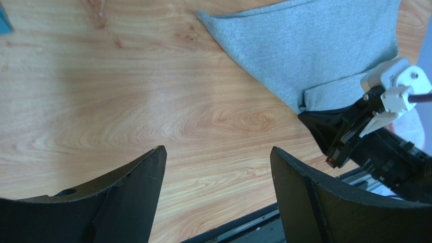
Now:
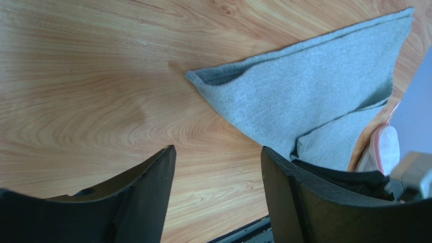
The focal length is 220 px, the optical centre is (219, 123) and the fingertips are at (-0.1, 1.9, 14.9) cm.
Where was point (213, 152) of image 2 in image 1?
[206, 144]
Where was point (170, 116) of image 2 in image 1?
[164, 119]
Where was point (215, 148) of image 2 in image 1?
[208, 141]
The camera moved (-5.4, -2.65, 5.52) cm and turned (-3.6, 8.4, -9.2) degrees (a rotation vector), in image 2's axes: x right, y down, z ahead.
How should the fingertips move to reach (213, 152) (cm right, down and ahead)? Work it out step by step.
Match in image 1: (206, 144)
Lens distortion: small
Without the rotation = (206, 144) rotated by (3.6, -8.4, 9.2) degrees = (171, 125)
Disparity in x = 171 − 213 = -42 px
Pixels from centre = 171 − 219 = -48 px
Depth = (focal length × move right − pixels from centre × move ahead) ÷ disparity = (220 × (-5.4) − (-48) × 5.52) ÷ (-42) = (-1188 − (-264.96)) ÷ (-42) = -923.04 ÷ (-42) = 22.0 cm
Right of the camera = (x − centre x) × depth ÷ focal length = (213 − 219) × 22.0 ÷ 220 = -0.6 cm
Down from the camera = (y − centre y) × depth ÷ focal length = (152 − 123) × 22.0 ÷ 220 = 2.9 cm
From the fingertips = (right, down, depth) − fingertips = (-0.6, 2.9, 22.0) − (-0.1, 1.9, 14.9) = (-0.5, 1.0, 7.1) cm
Between the fingers? no
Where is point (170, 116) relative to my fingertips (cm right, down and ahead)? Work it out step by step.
Match in image 1: (164, 119)
Lens distortion: small
Without the rotation = (164, 119) rotated by (3.6, -8.4, 9.2) degrees = (131, 93)
Disparity in x = 131 − 170 = -39 px
Pixels from centre = 131 − 219 = -88 px
Depth = (focal length × move right − pixels from centre × move ahead) ÷ disparity = (220 × (-5.4) − (-88) × 5.52) ÷ (-39) = (-1188 − (-485.76)) ÷ (-39) = -702.24 ÷ (-39) = 18.0 cm
Right of the camera = (x − centre x) × depth ÷ focal length = (170 − 219) × 18.0 ÷ 220 = -4.0 cm
Down from the camera = (y − centre y) × depth ÷ focal length = (116 − 123) × 18.0 ÷ 220 = -0.6 cm
From the fingertips = (right, down, depth) − fingertips = (-4.0, -0.6, 18.0) − (-0.1, 1.9, 14.9) = (-3.9, -2.5, 3.1) cm
Between the fingers? no
